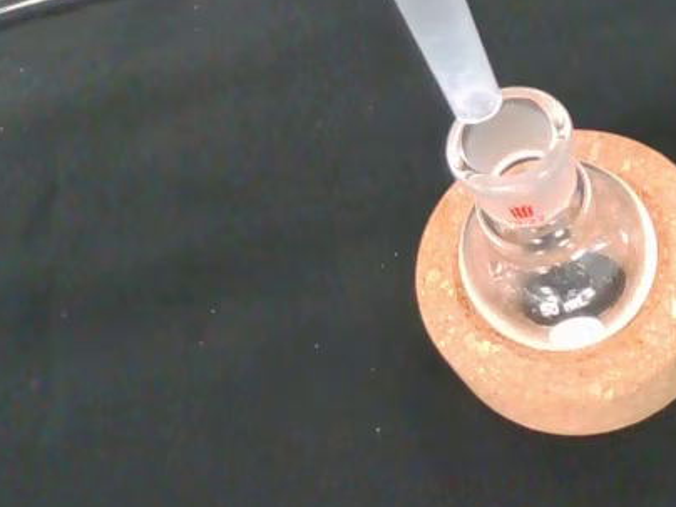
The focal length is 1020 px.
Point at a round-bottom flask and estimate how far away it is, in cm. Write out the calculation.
Location: (547, 251)
Edge pixels: (466, 289), (604, 170)
Apparent size = √((604 − 466)² + (289 − 170)²) = 182 px
Real size ≈ 4.6 cm
Depth = focal length × real size / apparent size = 1020 × 4.6 / 182 = 25.8 cm
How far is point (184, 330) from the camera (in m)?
0.329
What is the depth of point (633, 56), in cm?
31.6
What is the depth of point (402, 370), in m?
0.297
